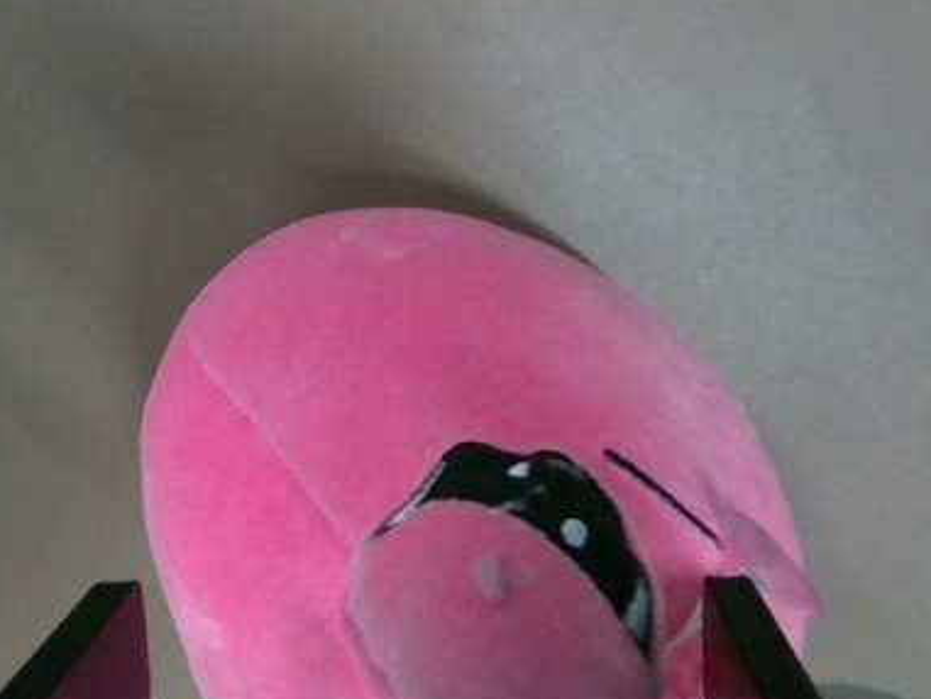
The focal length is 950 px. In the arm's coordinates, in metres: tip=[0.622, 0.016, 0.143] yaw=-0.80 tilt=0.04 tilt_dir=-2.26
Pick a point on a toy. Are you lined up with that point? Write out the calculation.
Toy: at (433, 492)
Where the gripper would land: (425, 589)
Error right in the picture: about 0.001 m
Error up in the picture: about 0.009 m
Picture right, in the arm's axes = (cos(yaw), sin(yaw)) = (cos(-0.80), sin(-0.80)) = (0.697, -0.717)
Picture up, in the arm's axes = (-sin(yaw), cos(yaw)) = (0.717, 0.697)
Move = error right * picture right + error up * picture up = 0.001 * (0.697, -0.717) + 0.009 * (0.717, 0.697) = (0.007, 0.006) m
Target = tip + move = (0.622, 0.016) + (0.007, 0.006) = (0.629, 0.022) m
Distance to move = sqrt(0.007^2 + 0.006^2) = 0.009 m
Lined up (within 0.02 m)? 0.009 < 0.02, so yes
